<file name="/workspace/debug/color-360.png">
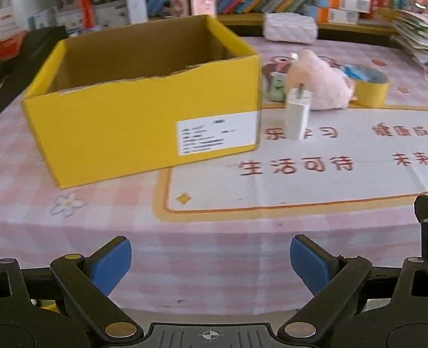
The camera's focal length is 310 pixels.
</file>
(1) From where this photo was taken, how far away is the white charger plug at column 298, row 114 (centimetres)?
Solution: 34.9
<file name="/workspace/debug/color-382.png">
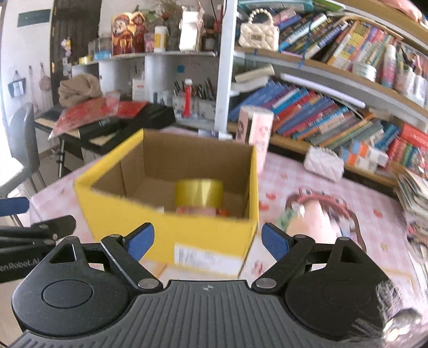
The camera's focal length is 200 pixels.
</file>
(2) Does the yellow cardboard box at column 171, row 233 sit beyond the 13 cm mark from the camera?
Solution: Yes.
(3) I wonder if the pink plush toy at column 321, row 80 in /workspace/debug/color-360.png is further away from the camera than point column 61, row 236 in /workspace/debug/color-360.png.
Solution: Yes.
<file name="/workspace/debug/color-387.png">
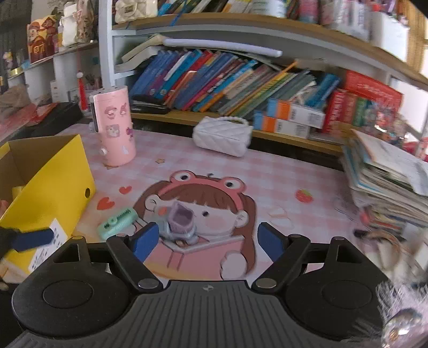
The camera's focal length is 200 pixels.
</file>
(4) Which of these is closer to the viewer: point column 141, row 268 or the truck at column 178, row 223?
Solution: point column 141, row 268
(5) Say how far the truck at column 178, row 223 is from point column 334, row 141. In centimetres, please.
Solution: 45.4
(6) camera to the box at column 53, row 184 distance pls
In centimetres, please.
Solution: 21.0
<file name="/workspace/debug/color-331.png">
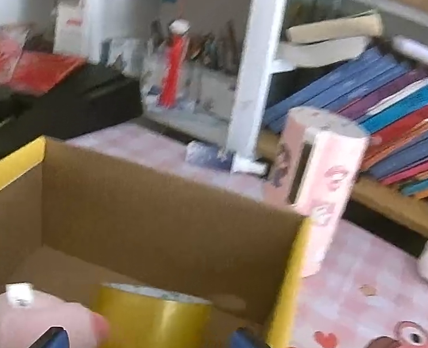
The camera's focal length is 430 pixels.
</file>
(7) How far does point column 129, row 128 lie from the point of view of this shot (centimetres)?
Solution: 72.6
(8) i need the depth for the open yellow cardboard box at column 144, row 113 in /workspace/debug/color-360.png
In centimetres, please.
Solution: 28.7
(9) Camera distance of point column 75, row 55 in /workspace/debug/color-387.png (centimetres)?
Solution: 65.4
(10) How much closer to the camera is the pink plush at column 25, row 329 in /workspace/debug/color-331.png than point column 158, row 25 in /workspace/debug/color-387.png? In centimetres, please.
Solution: 25.0
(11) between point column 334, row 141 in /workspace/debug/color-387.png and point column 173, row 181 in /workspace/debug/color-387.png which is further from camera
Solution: point column 334, row 141 in /workspace/debug/color-387.png
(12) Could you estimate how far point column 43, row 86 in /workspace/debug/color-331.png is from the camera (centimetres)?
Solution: 68.8
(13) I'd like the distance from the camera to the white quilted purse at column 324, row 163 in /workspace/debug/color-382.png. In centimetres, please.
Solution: 49.8
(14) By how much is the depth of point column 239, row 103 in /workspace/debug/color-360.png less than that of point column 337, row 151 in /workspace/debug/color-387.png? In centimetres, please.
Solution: 11.9
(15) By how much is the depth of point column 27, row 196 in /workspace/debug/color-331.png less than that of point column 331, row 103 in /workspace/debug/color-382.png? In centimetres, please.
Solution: 18.8
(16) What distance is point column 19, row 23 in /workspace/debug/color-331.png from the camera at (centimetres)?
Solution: 107.2
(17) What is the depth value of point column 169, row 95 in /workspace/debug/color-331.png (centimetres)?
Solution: 68.6
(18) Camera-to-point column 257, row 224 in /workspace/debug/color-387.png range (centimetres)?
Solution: 29.3
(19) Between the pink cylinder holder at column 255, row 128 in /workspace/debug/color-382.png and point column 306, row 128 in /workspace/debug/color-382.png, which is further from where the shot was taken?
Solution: point column 306, row 128 in /workspace/debug/color-382.png
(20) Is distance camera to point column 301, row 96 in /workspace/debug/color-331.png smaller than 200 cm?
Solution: Yes.
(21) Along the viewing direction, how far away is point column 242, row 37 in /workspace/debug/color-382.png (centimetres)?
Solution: 50.8
